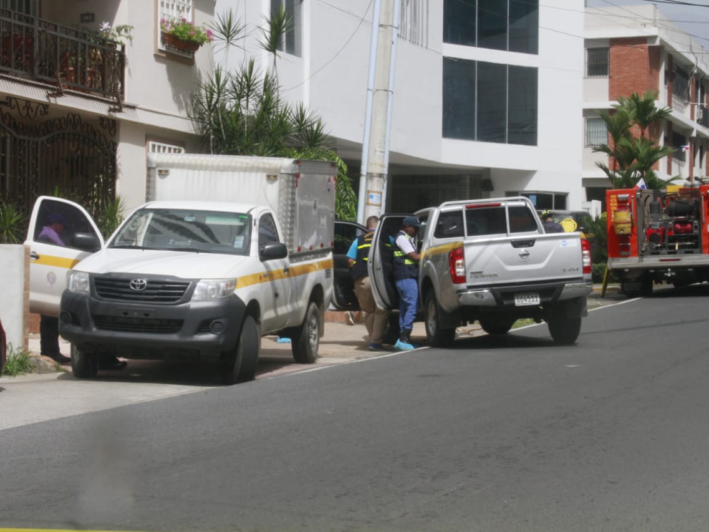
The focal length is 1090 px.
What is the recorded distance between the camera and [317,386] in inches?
436

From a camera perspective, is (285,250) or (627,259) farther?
(627,259)

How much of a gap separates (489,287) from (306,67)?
1342 centimetres

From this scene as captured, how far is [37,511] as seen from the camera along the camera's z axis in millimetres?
5788

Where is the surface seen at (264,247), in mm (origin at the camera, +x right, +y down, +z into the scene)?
(-985, -198, 12001)

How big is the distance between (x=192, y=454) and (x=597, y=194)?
45420mm

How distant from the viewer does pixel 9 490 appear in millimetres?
6286

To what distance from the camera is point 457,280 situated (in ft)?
47.7

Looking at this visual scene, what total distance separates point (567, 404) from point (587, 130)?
139 ft

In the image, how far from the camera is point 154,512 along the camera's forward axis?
5816 millimetres

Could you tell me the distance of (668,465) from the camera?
702 centimetres

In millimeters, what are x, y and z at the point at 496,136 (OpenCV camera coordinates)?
(4960, -4524, 38414)

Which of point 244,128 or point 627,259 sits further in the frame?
point 627,259

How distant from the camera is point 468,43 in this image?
122ft

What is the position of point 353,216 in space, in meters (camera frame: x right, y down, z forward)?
(-0.03, -1.08, 23.91)

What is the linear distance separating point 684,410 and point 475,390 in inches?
81.8

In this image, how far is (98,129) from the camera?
1942cm

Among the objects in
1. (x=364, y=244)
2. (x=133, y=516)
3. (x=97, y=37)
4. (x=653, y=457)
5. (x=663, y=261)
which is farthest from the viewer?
(x=663, y=261)

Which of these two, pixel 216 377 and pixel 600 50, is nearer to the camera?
pixel 216 377

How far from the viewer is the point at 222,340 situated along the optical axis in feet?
35.8

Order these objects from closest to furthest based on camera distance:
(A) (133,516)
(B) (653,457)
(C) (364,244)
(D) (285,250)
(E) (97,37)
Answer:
(A) (133,516), (B) (653,457), (D) (285,250), (C) (364,244), (E) (97,37)

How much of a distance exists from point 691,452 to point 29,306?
8.27 metres

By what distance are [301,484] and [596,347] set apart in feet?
29.1
